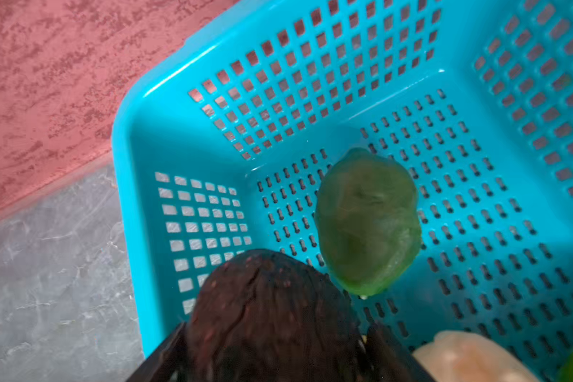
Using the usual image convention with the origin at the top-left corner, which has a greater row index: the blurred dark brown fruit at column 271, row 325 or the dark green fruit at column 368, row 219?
the blurred dark brown fruit
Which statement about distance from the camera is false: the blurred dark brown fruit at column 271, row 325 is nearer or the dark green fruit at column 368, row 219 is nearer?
the dark green fruit is nearer
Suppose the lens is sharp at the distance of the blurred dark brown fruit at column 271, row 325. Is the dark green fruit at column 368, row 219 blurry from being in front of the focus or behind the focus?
behind the focus
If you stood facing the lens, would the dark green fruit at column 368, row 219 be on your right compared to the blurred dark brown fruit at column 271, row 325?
no
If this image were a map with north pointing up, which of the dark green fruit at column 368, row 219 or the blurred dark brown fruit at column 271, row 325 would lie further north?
the dark green fruit
